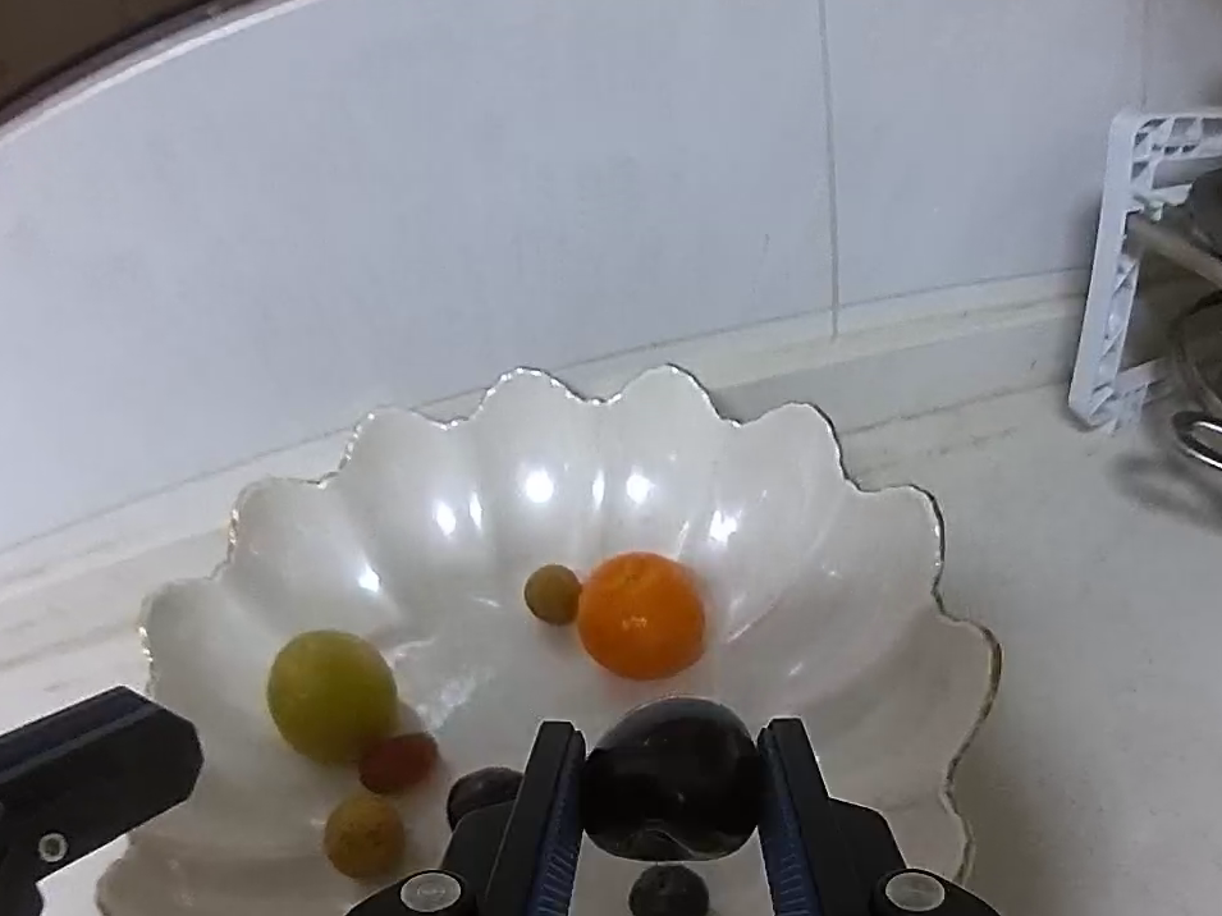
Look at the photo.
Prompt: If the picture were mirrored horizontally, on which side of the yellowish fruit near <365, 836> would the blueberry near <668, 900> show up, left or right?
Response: left

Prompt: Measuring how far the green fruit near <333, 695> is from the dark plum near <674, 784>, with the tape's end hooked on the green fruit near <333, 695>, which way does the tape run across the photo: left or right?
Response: right

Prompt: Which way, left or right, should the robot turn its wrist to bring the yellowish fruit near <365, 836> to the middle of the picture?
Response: left

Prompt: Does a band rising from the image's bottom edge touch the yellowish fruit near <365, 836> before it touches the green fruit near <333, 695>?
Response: yes

